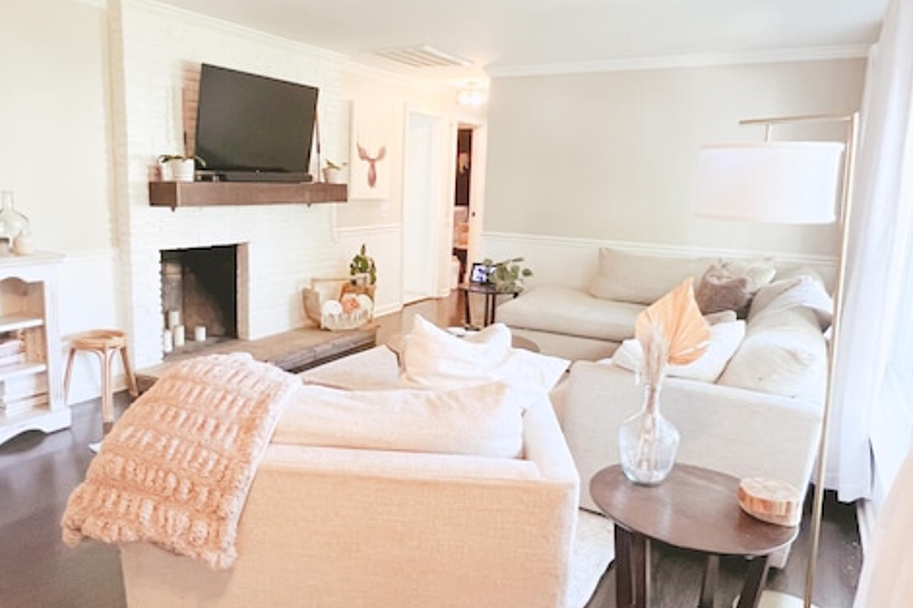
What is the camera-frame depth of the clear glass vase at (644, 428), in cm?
201.4
